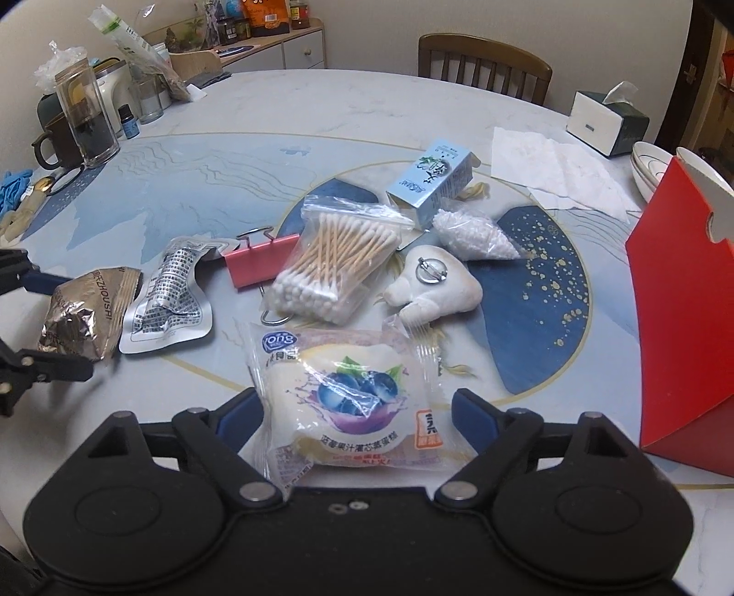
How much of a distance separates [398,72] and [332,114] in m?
0.895

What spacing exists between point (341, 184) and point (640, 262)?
27.8 centimetres

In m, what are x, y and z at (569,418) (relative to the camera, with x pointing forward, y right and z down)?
(0.167, 0.123, 0.062)

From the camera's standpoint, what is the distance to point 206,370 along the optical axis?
0.619 feet

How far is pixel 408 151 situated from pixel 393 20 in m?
0.989

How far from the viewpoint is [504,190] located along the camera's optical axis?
29.3 cm

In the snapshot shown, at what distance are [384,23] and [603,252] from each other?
114.6 centimetres

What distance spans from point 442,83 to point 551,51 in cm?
72.3

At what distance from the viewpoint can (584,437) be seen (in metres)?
0.070

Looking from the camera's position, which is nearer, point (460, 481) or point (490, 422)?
point (460, 481)

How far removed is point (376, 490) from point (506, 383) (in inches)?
5.87

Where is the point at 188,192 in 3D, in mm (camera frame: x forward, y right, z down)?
(301, -175, -123)

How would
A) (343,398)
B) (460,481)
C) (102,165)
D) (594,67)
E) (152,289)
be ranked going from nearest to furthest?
1. (460,481)
2. (343,398)
3. (152,289)
4. (102,165)
5. (594,67)

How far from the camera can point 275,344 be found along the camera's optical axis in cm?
14.2

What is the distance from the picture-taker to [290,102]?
1.416ft

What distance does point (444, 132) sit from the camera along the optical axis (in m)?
0.362

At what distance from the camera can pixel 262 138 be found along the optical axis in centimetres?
36.2

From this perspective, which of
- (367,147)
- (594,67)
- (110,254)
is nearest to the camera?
(110,254)

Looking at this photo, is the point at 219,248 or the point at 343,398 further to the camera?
the point at 219,248

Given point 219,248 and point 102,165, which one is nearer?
point 219,248

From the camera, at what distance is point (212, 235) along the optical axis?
0.848 ft

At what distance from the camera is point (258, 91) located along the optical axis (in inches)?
18.98

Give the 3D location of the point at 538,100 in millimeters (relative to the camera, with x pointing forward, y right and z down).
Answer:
(823, 567, -681)
